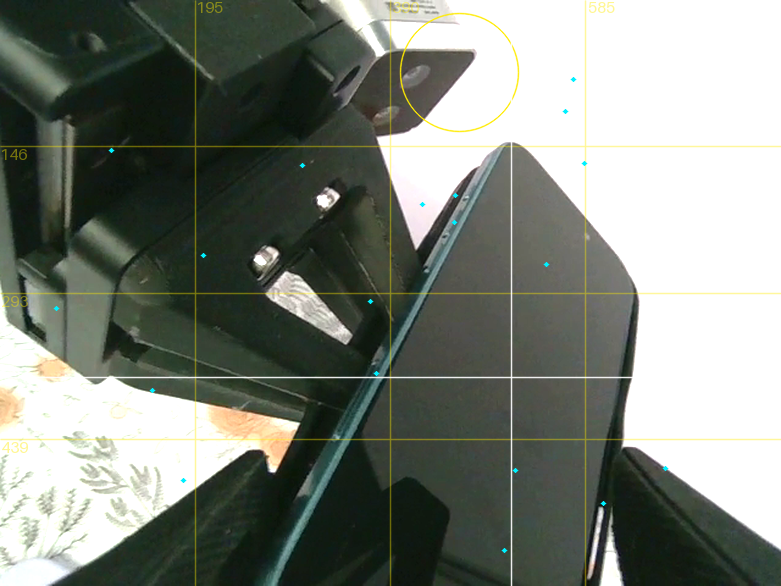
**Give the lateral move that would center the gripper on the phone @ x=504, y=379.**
Right: 0.013 meters

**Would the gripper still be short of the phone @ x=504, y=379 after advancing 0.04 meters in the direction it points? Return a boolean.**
False

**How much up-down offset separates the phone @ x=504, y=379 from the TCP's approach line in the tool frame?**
Up: 0.003 meters

